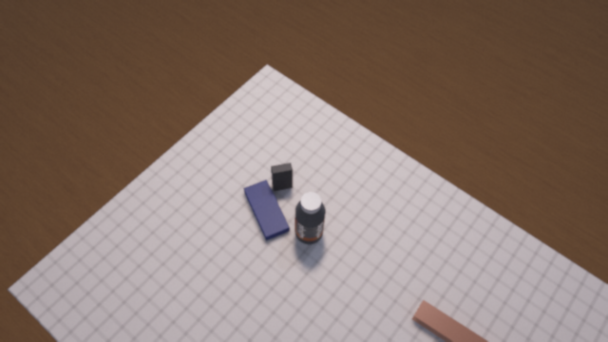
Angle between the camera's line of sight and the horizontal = 59 degrees
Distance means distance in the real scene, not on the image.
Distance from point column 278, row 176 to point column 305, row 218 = 11 cm
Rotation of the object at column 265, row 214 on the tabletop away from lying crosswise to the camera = 65 degrees
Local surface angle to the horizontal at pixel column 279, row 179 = 90 degrees
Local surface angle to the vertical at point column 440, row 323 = 90 degrees
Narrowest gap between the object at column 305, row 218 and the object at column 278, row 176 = 6 cm
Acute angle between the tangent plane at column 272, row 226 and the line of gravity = 90 degrees
